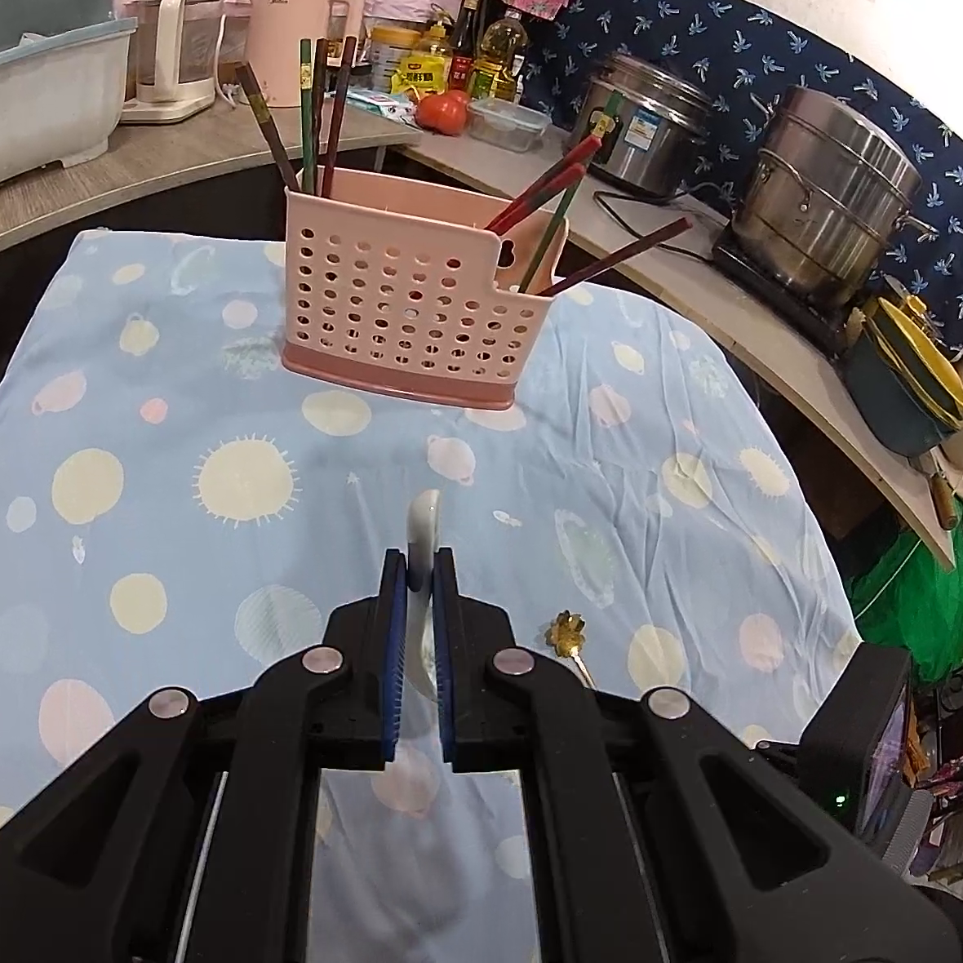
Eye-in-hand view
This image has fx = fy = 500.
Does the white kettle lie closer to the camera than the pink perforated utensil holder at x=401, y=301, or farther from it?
Farther.
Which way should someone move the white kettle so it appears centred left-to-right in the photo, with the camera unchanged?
Right.
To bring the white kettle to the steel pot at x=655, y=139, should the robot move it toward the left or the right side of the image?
Right.
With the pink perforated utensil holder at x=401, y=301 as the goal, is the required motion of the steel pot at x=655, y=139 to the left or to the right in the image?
Left.
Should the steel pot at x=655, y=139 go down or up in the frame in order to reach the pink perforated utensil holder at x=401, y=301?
Down.
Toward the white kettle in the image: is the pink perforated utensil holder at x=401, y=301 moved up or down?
Up.
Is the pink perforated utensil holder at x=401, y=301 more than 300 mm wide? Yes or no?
No.
